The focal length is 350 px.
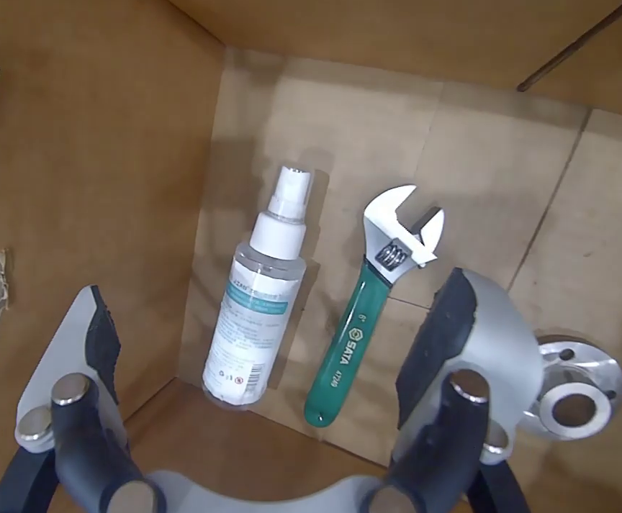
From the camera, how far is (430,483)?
6.4 centimetres

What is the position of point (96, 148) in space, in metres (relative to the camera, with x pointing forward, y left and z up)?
(0.122, 0.081, 0.040)

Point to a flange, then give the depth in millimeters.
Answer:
(574, 396), 170 millimeters

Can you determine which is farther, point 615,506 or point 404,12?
point 615,506

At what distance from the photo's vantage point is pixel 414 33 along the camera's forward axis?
5.12 inches

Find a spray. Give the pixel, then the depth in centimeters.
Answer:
[255, 309], 17.1 centimeters

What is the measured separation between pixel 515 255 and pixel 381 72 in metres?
0.11

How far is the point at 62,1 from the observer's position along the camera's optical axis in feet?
0.31

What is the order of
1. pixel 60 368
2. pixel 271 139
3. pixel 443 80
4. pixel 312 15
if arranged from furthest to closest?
1. pixel 271 139
2. pixel 443 80
3. pixel 312 15
4. pixel 60 368

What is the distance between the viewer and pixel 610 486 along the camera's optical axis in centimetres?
18.8

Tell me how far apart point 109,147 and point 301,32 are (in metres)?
0.09

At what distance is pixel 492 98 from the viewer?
168 mm

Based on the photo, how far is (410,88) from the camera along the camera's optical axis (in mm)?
174

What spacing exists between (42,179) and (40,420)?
0.08m

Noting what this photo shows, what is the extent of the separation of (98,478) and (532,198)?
0.643 ft

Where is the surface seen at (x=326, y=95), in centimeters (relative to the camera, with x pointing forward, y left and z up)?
(18.3, -0.6, 8.2)

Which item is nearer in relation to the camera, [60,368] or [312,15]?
[60,368]

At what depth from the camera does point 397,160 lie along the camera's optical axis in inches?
7.19

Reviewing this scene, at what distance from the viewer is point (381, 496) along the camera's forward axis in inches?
2.22

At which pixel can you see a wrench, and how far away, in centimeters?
(368, 318), 19.4 centimeters
